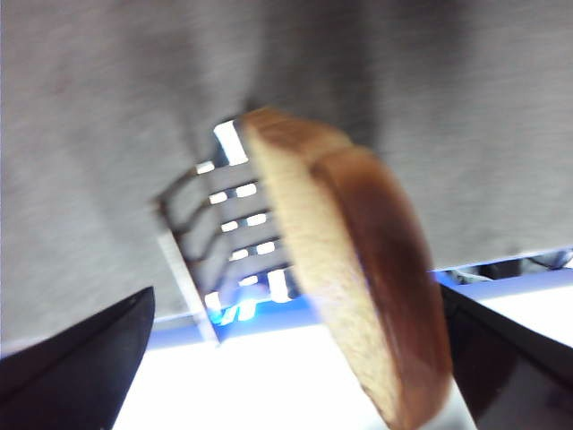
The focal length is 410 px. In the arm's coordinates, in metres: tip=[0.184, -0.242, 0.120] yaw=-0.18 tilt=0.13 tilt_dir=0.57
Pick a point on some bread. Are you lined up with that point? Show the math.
Bread: pixel (353, 239)
Where the gripper would land: (276, 220)
Error right in the image ≈ 0.012 m
Error up in the image ≈ 0.029 m (measured parallel to the ground, though from here the point appears below the landing spot)
Image right, in the arm's axes = (cos(yaw), sin(yaw)) = (cos(-0.18), sin(-0.18)) = (0.984, -0.179)
Image up, in the arm's axes = (-sin(yaw), cos(yaw)) = (0.179, 0.984)
Move = error right × image right + error up × image up = 0.012 × (0.984, -0.179) + 0.029 × (0.179, 0.984) = (0.017, 0.026) m
Goal = tip + move = (0.184, -0.242) + (0.017, 0.026) = (0.201, -0.216) m
Distance to move = √(0.017² + 0.026²) = 0.031 m
Lined up (within 0.02 m)? 0.031 ≥ 0.02, so no
